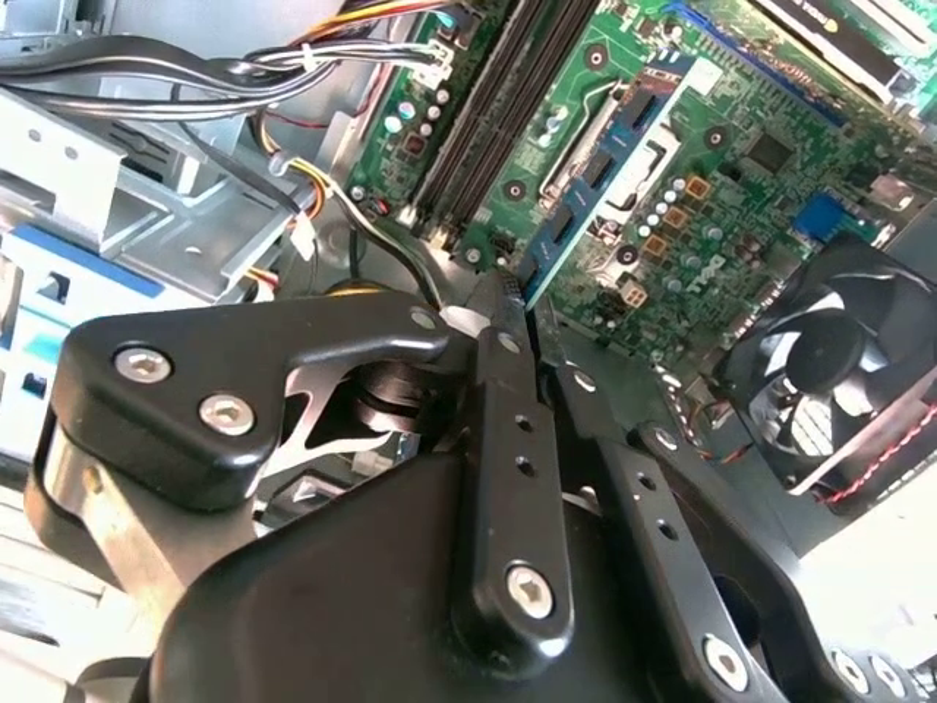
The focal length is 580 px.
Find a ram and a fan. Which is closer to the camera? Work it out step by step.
Ram: pixel (562, 227), depth ≈ 15.9 cm
Fan: pixel (835, 368), depth ≈ 23.9 cm
Compare the depths: 15.9 < 23.9
Answer: ram
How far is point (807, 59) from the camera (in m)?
0.218
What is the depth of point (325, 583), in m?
0.064
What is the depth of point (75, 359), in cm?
7.1
